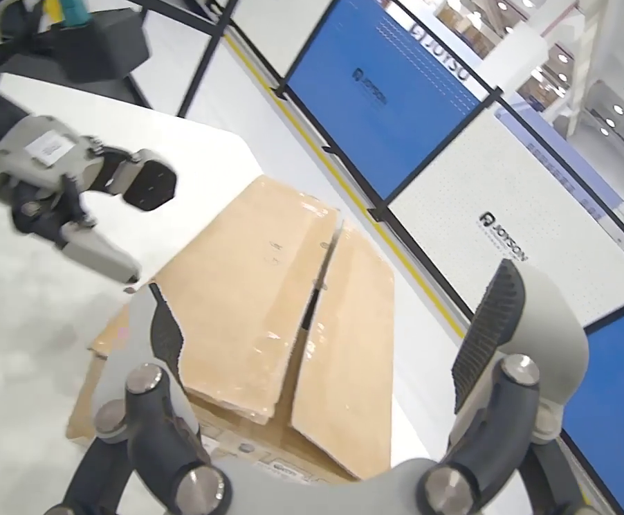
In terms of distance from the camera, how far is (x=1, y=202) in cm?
23.2

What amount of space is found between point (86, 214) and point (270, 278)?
149 millimetres

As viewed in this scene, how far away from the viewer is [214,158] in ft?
2.333

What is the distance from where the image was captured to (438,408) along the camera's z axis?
1.564 metres

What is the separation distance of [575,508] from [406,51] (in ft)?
8.780

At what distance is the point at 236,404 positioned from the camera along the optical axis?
23.5cm

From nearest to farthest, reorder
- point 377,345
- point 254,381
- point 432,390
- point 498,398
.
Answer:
point 498,398
point 254,381
point 377,345
point 432,390

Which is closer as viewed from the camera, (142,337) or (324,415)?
(142,337)

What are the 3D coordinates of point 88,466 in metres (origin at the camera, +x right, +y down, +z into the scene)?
(-0.050, 0.047, 0.078)

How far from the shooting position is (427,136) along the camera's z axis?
2251mm

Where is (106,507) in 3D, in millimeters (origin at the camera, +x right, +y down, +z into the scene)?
(-44, 54, 75)

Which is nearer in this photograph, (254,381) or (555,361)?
(555,361)

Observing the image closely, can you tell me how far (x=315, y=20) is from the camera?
251.1 centimetres

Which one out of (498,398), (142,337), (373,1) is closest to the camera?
(498,398)

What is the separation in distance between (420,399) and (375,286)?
1355 millimetres

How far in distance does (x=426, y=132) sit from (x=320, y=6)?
1.307m

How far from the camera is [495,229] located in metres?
2.100

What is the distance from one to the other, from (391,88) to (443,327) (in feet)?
5.566

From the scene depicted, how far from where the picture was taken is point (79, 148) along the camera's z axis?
26.4cm

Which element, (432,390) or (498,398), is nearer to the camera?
(498,398)

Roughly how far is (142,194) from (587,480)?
2.836 meters

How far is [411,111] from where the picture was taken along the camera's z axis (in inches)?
89.62

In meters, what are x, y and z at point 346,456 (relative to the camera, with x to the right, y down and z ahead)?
(0.026, 0.150, 0.253)
